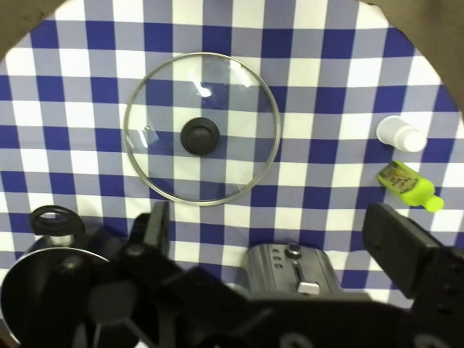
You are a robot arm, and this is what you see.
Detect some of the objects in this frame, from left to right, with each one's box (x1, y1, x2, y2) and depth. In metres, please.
glass pot lid: [123, 52, 281, 206], 0.530 m
silver toaster: [243, 244, 342, 296], 0.561 m
white bottle: [376, 115, 427, 152], 0.511 m
green bottle: [377, 160, 444, 212], 0.483 m

